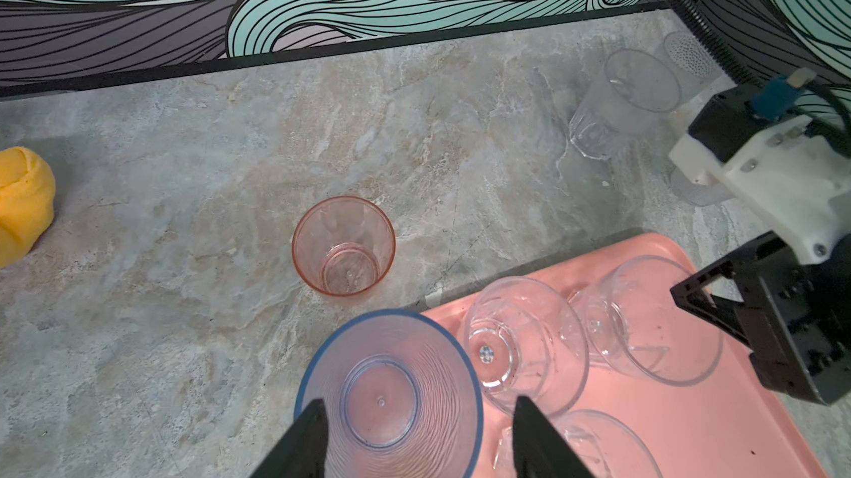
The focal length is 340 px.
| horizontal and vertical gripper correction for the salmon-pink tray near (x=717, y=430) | 267mm to the right, 205mm down |
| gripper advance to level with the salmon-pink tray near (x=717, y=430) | 125mm |
